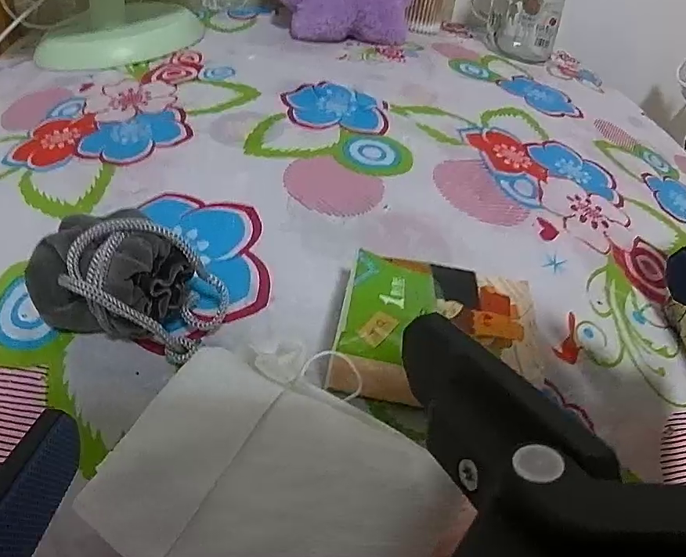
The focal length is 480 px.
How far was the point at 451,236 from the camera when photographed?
0.771 ft

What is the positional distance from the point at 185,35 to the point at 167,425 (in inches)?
15.38

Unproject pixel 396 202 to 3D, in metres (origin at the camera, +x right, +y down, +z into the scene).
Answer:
(0.028, -0.039, 0.248)

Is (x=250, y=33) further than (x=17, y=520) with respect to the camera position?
Yes

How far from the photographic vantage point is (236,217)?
0.22 meters

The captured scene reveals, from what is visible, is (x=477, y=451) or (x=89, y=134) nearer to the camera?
(x=477, y=451)

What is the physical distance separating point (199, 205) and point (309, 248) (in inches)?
2.38

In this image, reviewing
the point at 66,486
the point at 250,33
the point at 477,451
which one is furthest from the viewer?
the point at 250,33

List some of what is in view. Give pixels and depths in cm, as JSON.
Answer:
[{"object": "tissue pack", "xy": [384, 302], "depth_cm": 16.3}, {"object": "grey drawstring bag", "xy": [121, 281], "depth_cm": 14.4}, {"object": "tablecloth", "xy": [338, 139], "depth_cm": 28.8}, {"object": "white pouch", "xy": [269, 508], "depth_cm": 10.2}]

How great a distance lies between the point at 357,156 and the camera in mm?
275

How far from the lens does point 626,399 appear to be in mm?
178

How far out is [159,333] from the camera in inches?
5.84

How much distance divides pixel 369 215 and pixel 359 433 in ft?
0.46

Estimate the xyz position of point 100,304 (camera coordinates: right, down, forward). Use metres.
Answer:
(-0.076, 0.008, 0.138)

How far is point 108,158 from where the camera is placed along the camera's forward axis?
24.8 centimetres

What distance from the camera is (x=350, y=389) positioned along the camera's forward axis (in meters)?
0.16

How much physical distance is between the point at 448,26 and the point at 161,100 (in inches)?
16.20

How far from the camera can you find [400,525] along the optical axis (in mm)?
101
